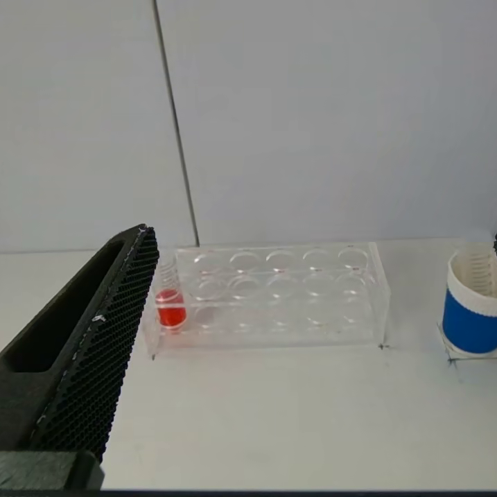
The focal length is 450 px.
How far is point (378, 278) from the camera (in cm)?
44.7
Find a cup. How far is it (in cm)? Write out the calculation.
Pixel: (480, 310)
Edge pixels: (477, 356), (487, 244)
Size in the image = √((487 - 477)² + (356 - 244)²) = 112 px
Real size ≈ 10.8 cm
Distance from the camera = focal length · real size / size in the image = 450 · 10.8 / 112 = 43.4 cm
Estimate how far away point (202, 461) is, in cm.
36.8
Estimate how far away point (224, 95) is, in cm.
46.8
